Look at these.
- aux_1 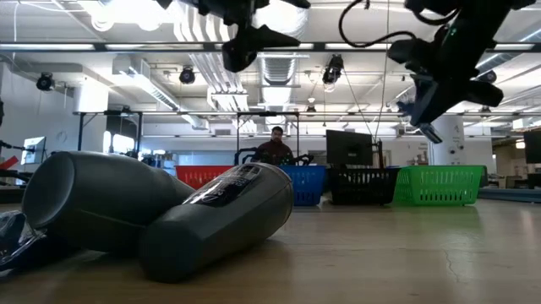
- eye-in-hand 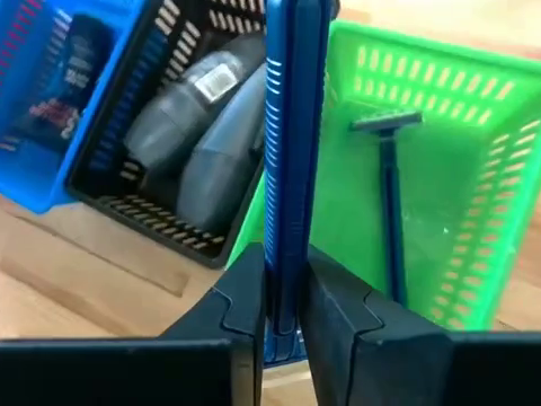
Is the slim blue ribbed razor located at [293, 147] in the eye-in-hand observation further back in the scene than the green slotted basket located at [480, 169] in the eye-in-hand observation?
no
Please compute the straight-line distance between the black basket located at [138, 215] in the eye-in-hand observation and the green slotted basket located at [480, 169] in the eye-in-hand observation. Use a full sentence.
The vector from the black basket located at [138, 215] in the eye-in-hand observation to the green slotted basket located at [480, 169] in the eye-in-hand observation has a length of 7.7 in.
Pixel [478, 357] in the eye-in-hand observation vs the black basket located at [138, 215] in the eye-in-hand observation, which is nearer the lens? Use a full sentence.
Pixel [478, 357] in the eye-in-hand observation and the black basket located at [138, 215] in the eye-in-hand observation differ in depth, and the closer of them is pixel [478, 357] in the eye-in-hand observation.
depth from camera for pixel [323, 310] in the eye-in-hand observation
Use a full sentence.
Pixel [323, 310] in the eye-in-hand observation lies at roughly 3.0 in from the camera.
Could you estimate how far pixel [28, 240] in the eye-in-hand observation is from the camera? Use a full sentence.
From the lens, pixel [28, 240] in the eye-in-hand observation is about 10.9 in away.
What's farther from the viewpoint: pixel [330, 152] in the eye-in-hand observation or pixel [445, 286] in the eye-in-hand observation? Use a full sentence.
Of pixel [330, 152] in the eye-in-hand observation and pixel [445, 286] in the eye-in-hand observation, the more remote from the camera is pixel [330, 152] in the eye-in-hand observation.
